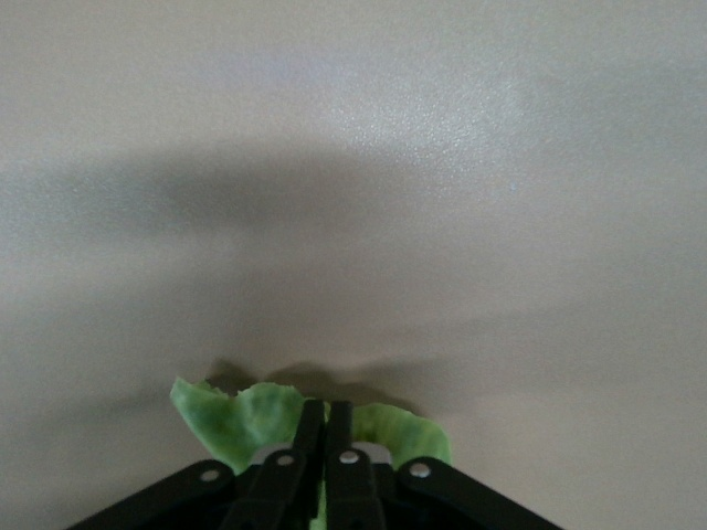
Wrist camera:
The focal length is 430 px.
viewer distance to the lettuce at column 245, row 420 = 16.0 centimetres
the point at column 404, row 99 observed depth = 16.0 centimetres
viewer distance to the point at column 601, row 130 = 16.5 centimetres
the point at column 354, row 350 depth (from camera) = 18.3 centimetres
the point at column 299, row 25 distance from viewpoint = 15.4 centimetres
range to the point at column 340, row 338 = 18.1 centimetres
